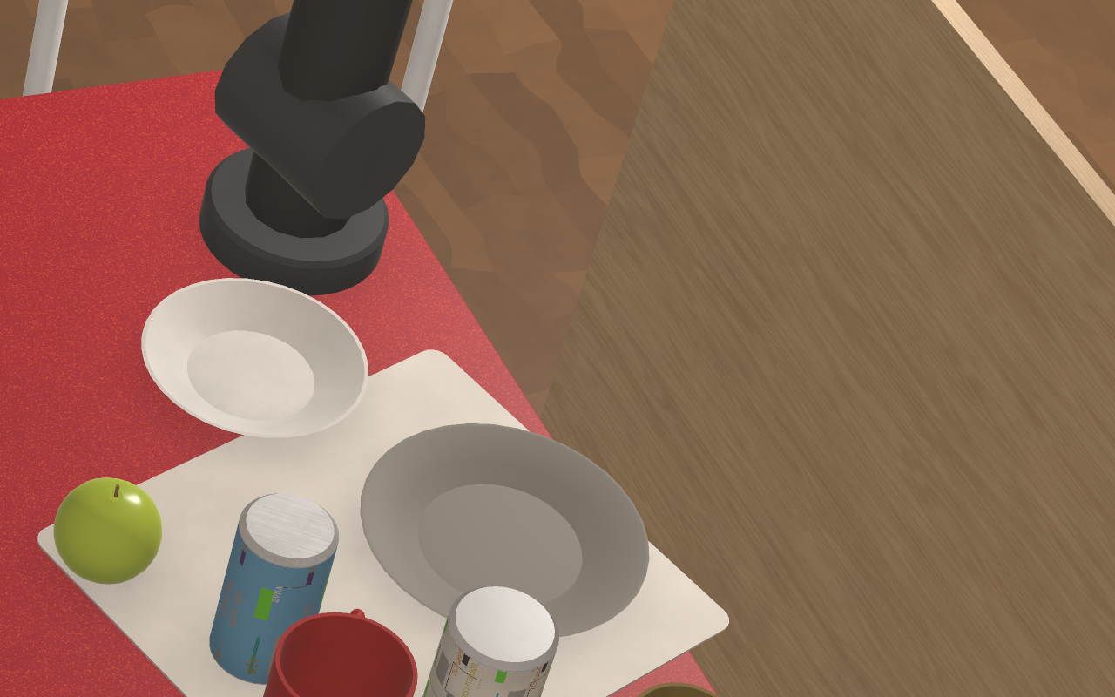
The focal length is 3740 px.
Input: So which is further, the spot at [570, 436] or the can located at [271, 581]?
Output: Looks like the spot at [570, 436].
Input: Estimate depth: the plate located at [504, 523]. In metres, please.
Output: I'd estimate 2.64m.
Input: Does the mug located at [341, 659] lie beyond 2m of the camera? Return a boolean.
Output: true
